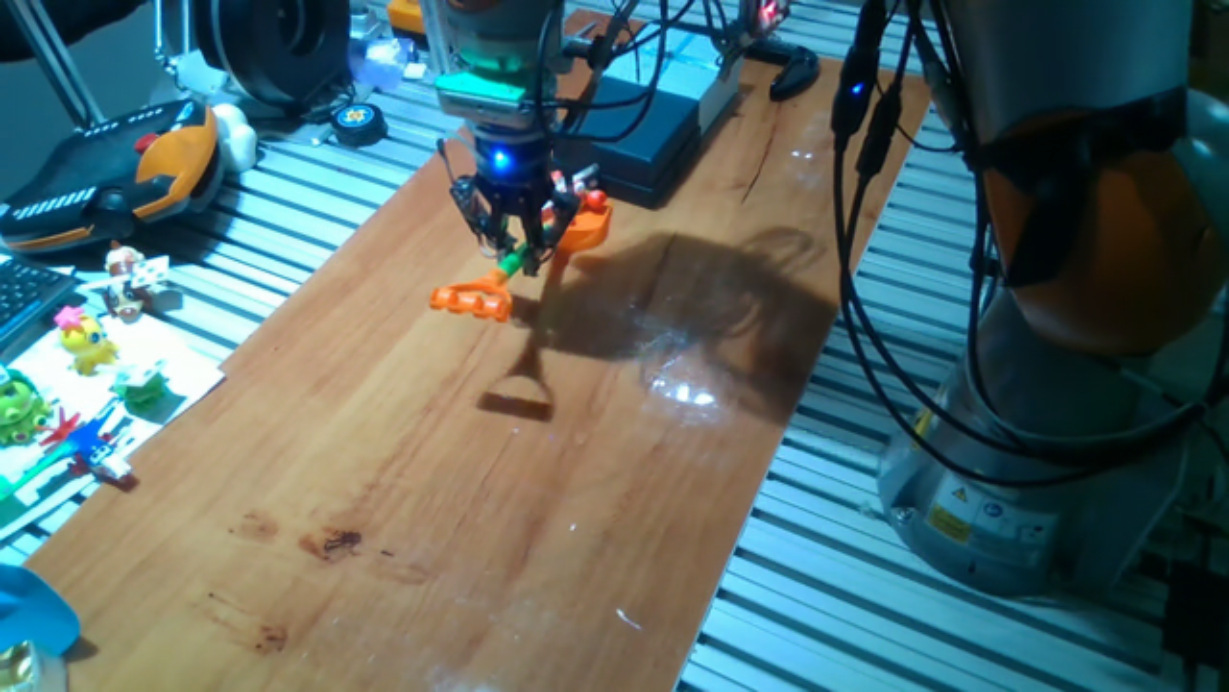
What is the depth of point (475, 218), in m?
0.917
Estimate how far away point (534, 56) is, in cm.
76.2
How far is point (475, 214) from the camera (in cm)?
91.4
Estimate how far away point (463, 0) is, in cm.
72.0
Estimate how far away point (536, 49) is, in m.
0.753
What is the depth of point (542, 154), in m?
0.842
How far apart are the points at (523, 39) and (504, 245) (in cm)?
25.0
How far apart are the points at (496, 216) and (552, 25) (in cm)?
21.7
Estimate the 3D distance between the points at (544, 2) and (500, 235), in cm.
26.5
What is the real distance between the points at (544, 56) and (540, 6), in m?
0.049
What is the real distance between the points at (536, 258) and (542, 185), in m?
0.094
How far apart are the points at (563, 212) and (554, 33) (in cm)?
18.2
